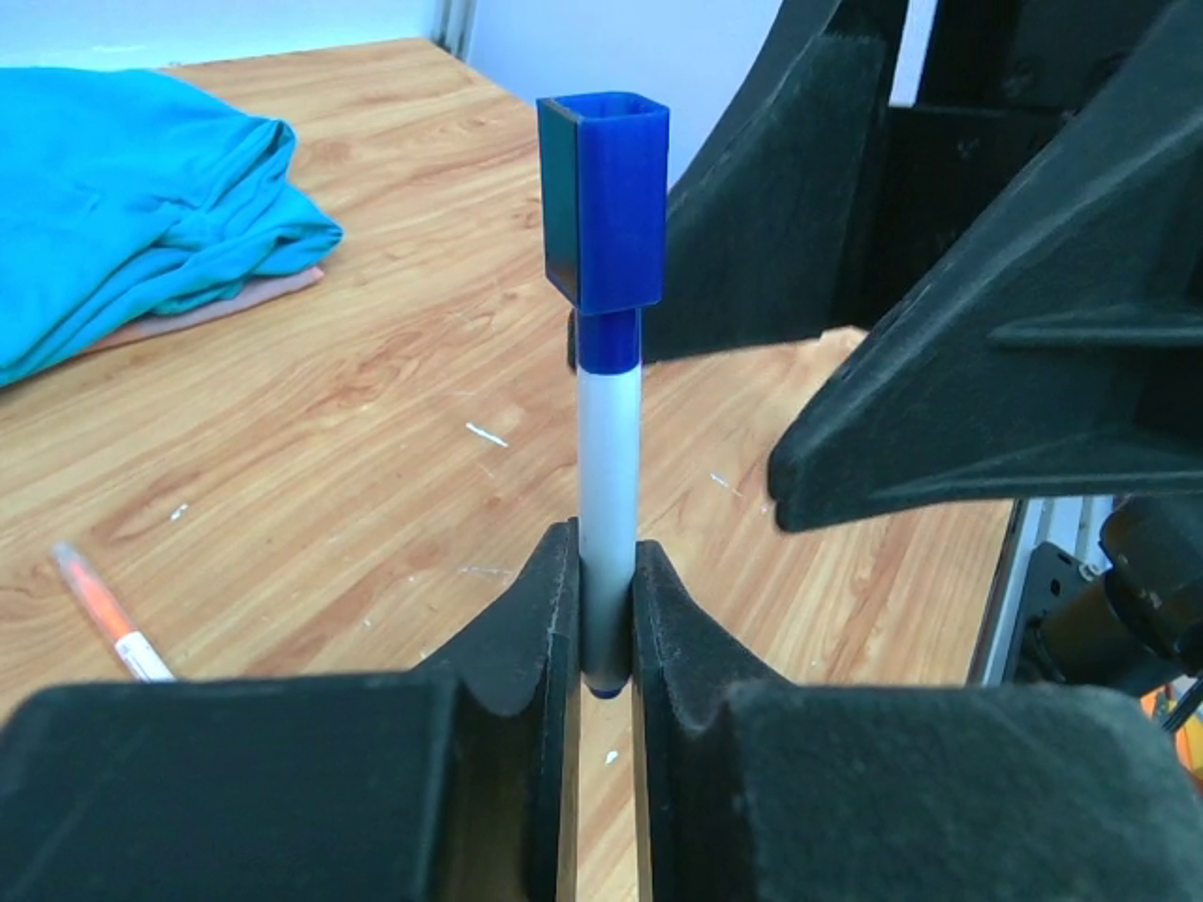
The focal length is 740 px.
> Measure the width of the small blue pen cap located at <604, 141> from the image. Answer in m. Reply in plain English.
For the small blue pen cap located at <604, 141>, the width is 0.014 m.
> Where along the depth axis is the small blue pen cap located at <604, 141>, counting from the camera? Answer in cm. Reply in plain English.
Along the camera's viewing axis, the small blue pen cap located at <604, 141> is 7.6 cm out.
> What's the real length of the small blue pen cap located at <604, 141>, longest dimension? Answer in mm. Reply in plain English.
Judging from the image, the small blue pen cap located at <604, 141> is about 25 mm long.
